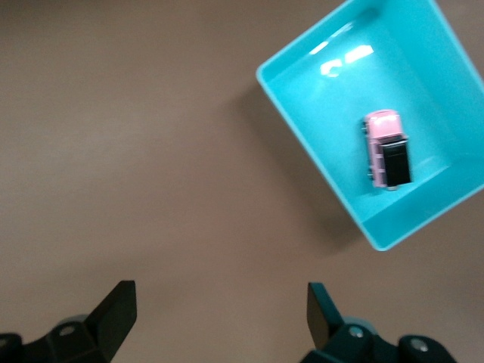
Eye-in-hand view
How far away from the viewer does the pink jeep toy near (389, 172) sit?
A) 0.825 m B) 2.687 m C) 1.489 m D) 0.457 m
Answer:
D)
hmm, the pink jeep toy near (389, 172)... left of my hand or right?
A) right B) left
Answer:
A)
State the up/down offset of the pink jeep toy near (389, 172) from the gripper's pointing line in the end effector's frame.
A) up by 0.042 m B) down by 0.042 m
Answer:
A)
